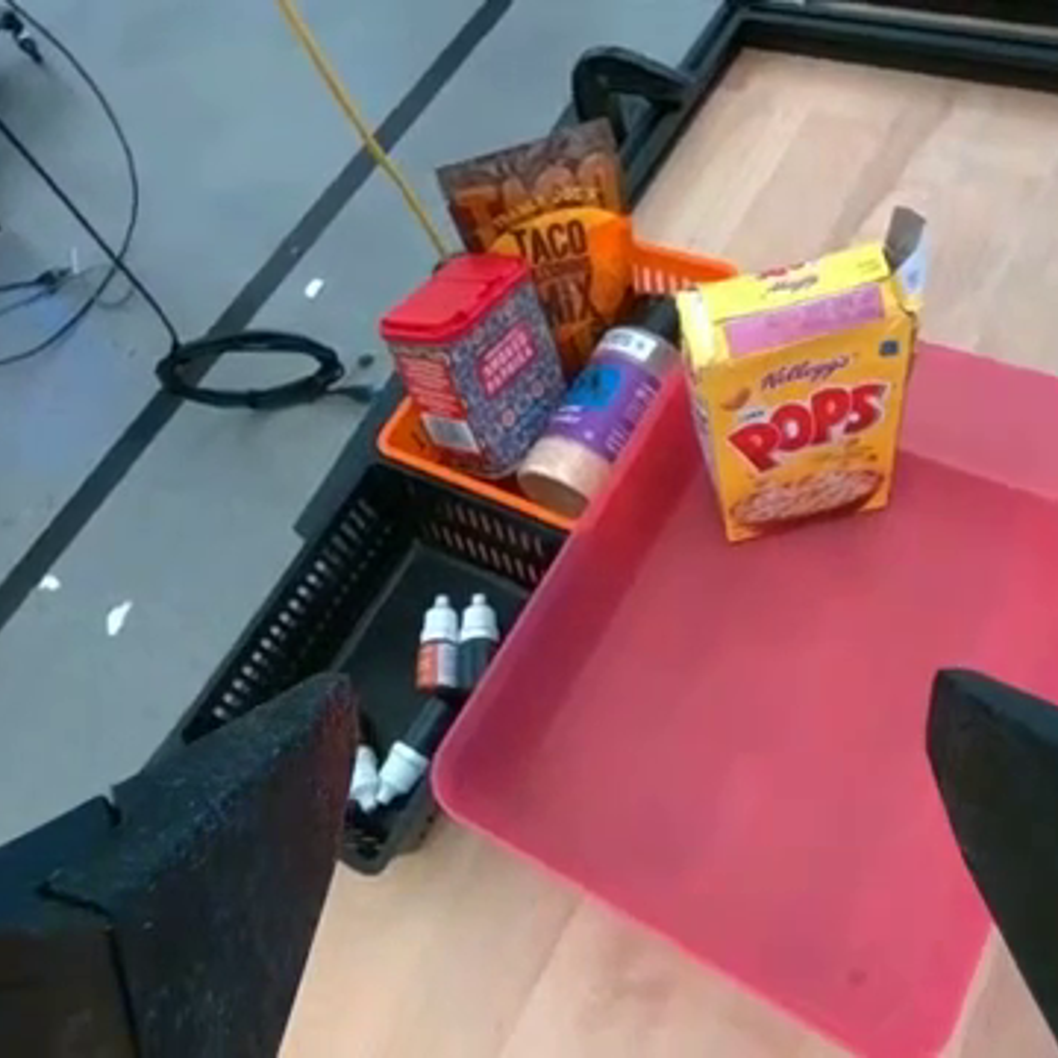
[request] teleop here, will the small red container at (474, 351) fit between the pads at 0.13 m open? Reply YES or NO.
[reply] YES
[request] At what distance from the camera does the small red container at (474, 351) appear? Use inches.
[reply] 16.0 in or so.
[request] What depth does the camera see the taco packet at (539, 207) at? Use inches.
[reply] That's 16.6 in.
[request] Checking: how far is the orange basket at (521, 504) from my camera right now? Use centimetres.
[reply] The depth is 40.1 cm.
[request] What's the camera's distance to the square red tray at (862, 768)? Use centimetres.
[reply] I'd say 37.3 cm.
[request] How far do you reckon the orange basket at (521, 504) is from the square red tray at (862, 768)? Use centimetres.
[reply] Roughly 17.3 cm.
